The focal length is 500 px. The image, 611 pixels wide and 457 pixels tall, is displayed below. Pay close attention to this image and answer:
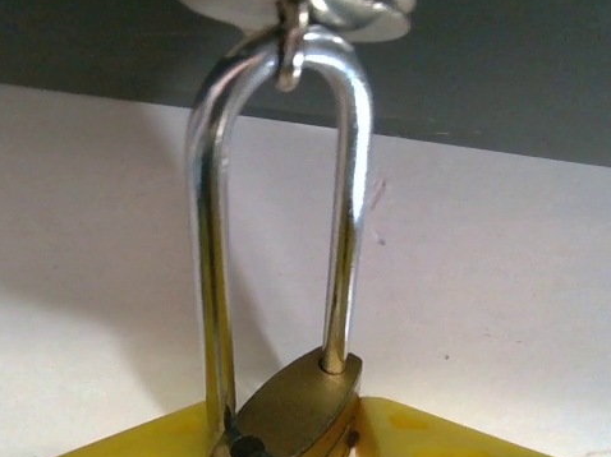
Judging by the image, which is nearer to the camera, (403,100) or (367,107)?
(367,107)

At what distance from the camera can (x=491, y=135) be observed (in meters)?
0.102

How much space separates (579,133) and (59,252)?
107mm

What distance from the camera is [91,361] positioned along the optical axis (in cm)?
10.4

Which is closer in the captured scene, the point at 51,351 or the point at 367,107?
the point at 367,107

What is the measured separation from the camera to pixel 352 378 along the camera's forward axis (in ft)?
0.293

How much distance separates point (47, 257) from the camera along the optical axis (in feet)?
0.343

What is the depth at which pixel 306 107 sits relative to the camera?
10.2 cm

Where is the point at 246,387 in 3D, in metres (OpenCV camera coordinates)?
(-0.013, 0.034, 0.106)

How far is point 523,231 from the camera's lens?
4.31 inches

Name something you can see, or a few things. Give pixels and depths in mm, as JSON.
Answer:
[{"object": "padlock", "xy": [290, 424], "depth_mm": 79}, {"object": "shackle", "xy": [210, 226], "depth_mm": 63}]

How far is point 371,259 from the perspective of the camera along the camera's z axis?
0.108 meters

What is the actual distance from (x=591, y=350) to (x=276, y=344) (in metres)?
0.068

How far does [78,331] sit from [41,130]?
0.044 metres

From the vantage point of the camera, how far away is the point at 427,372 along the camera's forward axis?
4.23 inches

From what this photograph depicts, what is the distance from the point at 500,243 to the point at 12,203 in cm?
10.5

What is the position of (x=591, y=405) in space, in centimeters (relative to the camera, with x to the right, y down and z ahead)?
(6.1, 3.8, 10.9)
